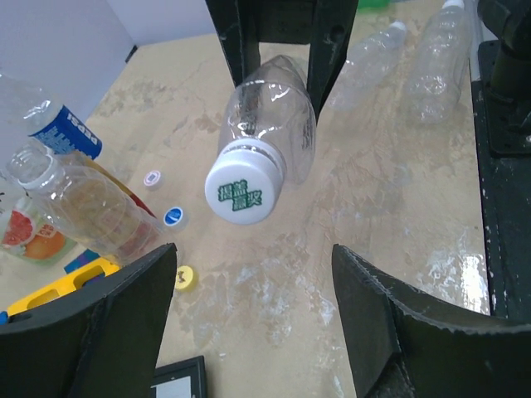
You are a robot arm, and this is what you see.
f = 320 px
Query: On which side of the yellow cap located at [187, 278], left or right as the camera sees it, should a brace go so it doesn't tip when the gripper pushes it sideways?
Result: left
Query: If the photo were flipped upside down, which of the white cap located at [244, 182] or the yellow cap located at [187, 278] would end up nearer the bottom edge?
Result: the white cap
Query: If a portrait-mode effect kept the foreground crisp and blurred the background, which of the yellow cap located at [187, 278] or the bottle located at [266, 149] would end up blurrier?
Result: the yellow cap
